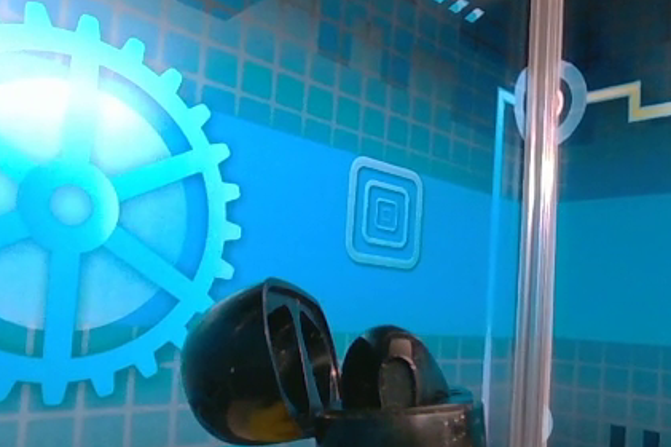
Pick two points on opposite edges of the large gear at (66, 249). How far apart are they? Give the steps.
Actual size ≈ 26.8 cm
Opposite edges: (66, 29), (66, 390)
Size in pixels = 390 − 29 = 361 px
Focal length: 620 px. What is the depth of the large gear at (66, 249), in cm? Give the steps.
Distance from the camera = focal length × actual size / size in pixels = 620 × 26.8 / 361 = 46.0 cm
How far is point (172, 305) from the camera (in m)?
0.52
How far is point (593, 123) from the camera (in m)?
0.85
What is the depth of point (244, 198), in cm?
56.8
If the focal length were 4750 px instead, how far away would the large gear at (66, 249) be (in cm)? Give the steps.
Distance from the camera = focal length × actual size / size in pixels = 4750 × 26.8 / 361 = 352.6 cm
